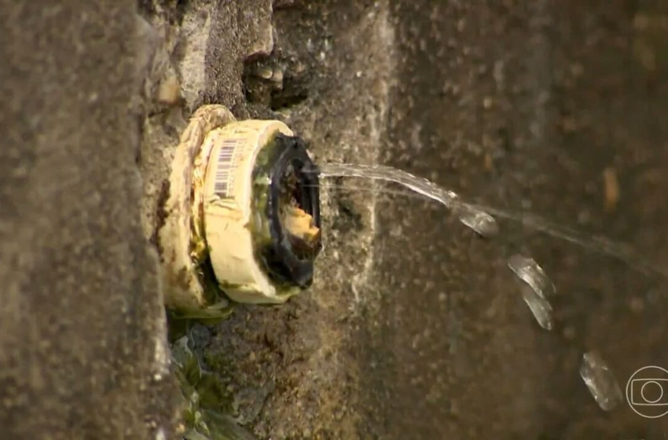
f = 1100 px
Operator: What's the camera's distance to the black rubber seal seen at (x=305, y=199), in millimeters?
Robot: It's roughly 392 mm from the lens.
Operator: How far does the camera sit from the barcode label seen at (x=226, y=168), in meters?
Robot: Approximately 0.366 m.
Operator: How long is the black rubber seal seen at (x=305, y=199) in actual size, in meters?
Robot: I make the black rubber seal seen at (x=305, y=199) about 0.050 m.
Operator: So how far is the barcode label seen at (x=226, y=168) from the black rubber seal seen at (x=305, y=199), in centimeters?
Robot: Straight line: 3.8 cm.
